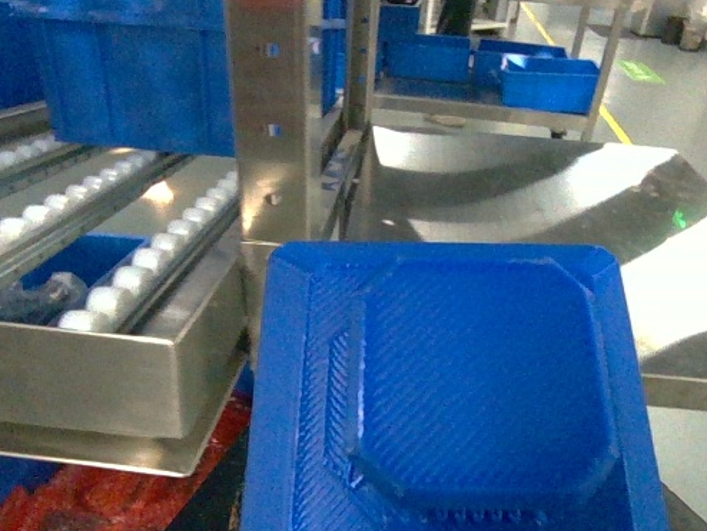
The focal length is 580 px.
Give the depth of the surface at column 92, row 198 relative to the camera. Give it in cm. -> 64.0 centimeters
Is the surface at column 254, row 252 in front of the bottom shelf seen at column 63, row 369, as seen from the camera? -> No
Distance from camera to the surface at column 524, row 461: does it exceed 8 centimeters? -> No
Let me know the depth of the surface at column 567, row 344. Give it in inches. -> 2.5 inches
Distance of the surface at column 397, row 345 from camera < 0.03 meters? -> No
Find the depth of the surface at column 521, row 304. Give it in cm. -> 6.5 centimeters
